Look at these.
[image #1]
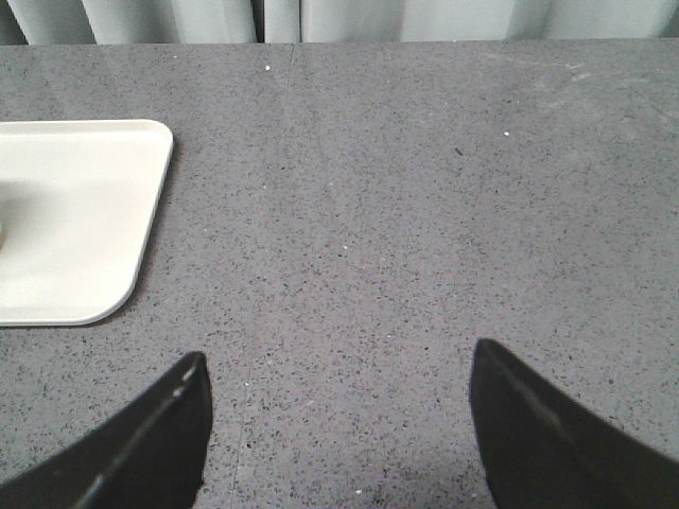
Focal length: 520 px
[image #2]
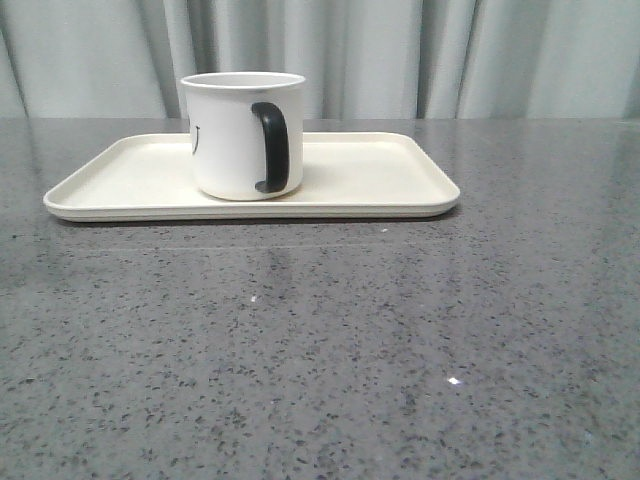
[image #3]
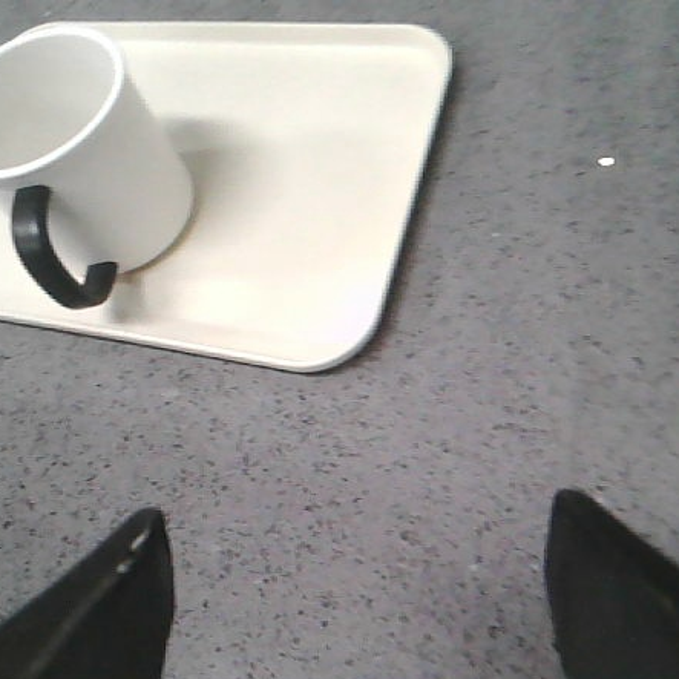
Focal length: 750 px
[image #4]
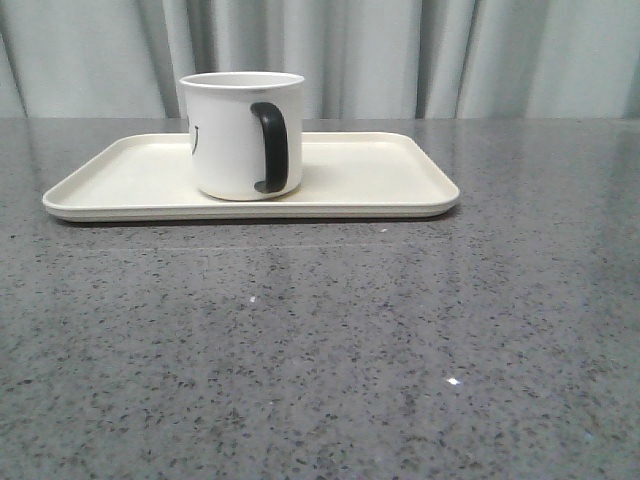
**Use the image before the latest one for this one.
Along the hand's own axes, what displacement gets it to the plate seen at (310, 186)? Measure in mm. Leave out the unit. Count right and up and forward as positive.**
(-27, 12, 305)

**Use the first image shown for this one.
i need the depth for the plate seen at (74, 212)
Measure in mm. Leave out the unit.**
443

